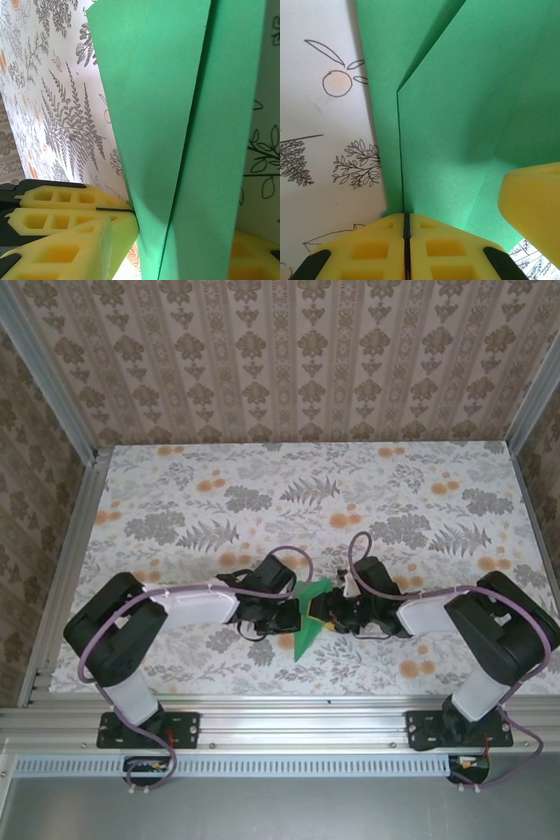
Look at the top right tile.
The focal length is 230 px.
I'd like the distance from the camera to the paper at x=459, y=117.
~8.2 cm
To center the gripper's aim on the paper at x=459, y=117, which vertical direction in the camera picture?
up
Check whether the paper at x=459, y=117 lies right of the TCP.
yes
